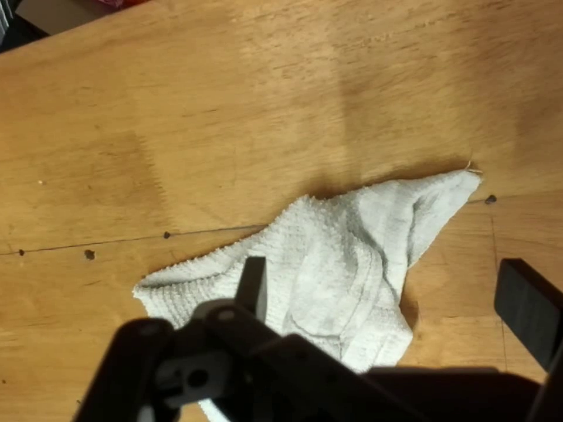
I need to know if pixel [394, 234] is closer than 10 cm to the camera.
No

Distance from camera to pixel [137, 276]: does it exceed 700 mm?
No

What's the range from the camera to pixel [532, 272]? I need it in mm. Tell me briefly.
The range from the camera to pixel [532, 272] is 140 mm.

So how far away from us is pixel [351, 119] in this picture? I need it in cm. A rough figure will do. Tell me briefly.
Seen from the camera, pixel [351, 119] lies at a depth of 24 cm.

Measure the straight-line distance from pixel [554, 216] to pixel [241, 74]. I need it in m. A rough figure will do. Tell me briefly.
From pixel [554, 216] to pixel [241, 74] it is 0.19 m.

